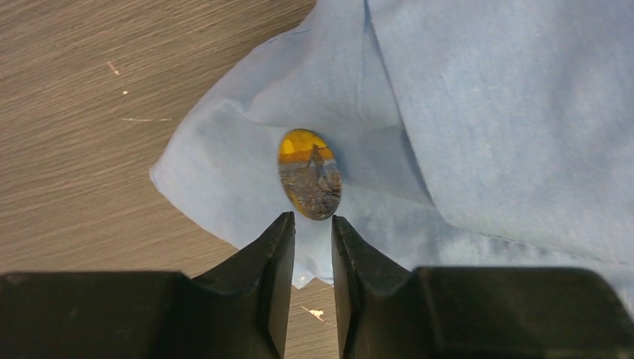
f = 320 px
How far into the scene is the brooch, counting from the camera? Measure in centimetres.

13.9 centimeters

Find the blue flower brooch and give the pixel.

not in this picture

